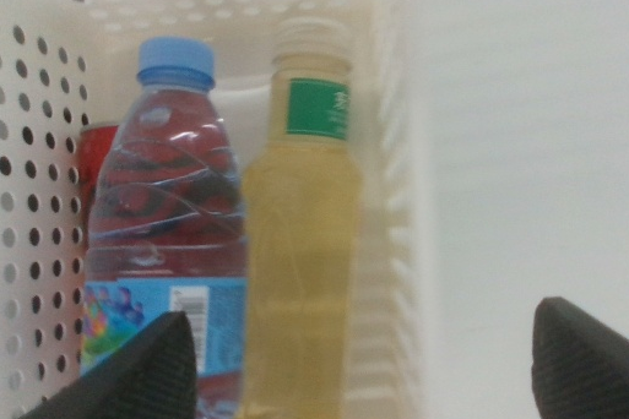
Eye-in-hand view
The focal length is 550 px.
- What's the horizontal offset of the dustbin at (394, 169) from the tool tip in this view?
- 21 millimetres right
- Determine the left-right offset of the yellow tea bottle at (304, 267) from the fingertips.
- 24 millimetres left
- What is the depth gap between the gripper fingertips and the yellow tea bottle at (304, 267), along the approach direction only?
- 115 millimetres
